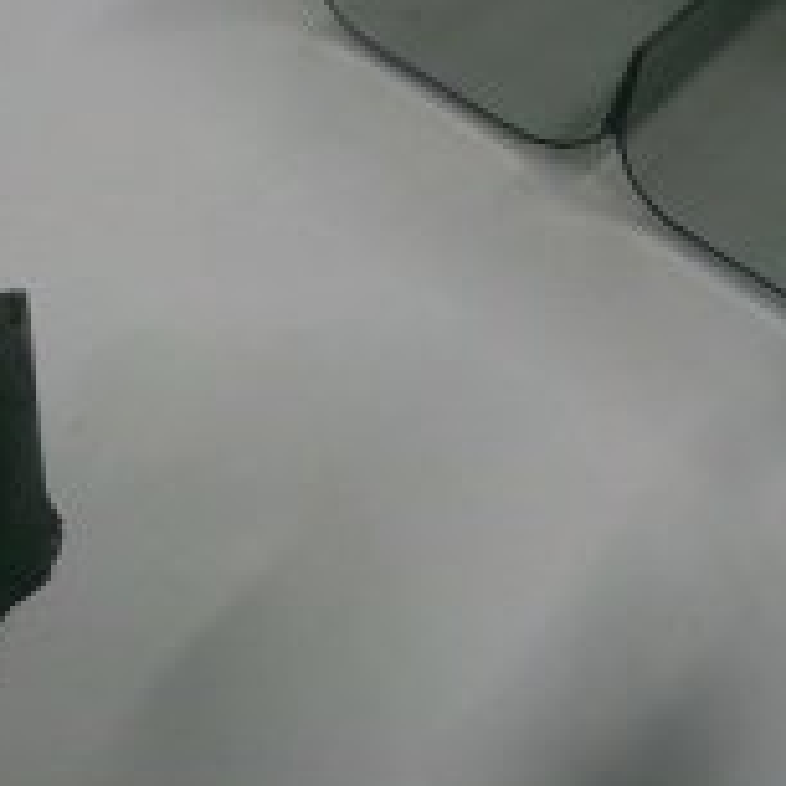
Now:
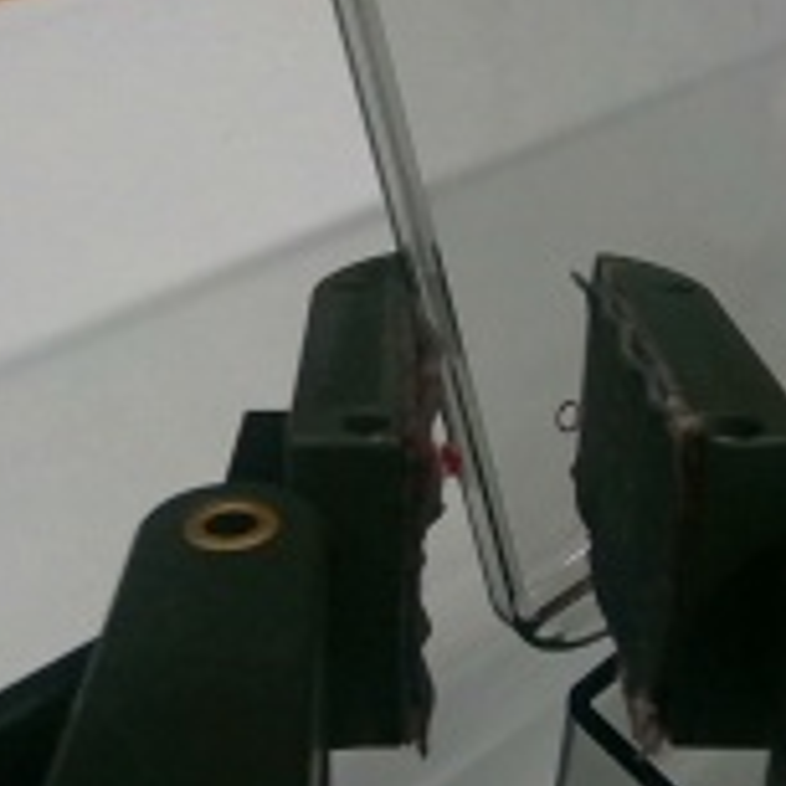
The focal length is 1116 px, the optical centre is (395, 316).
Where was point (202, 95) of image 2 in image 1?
out of view
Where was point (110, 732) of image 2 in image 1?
on the gripper
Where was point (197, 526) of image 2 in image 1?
on the gripper
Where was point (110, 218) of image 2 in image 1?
out of view
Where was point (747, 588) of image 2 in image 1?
on the gripper
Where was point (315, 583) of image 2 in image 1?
on the gripper
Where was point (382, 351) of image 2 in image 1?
on the gripper
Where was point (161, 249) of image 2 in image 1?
out of view
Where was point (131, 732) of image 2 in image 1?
on the gripper
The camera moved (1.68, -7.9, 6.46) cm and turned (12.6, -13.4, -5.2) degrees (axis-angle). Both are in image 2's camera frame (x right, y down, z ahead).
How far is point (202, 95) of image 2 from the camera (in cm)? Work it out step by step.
Same point in image 1: out of view, so can't triangulate
Estimated depth ≈ 28.3 cm
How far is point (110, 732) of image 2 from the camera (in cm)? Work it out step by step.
Same point in image 1: it moves with the camera, so can't triangulate
Estimated depth ≈ 5.3 cm
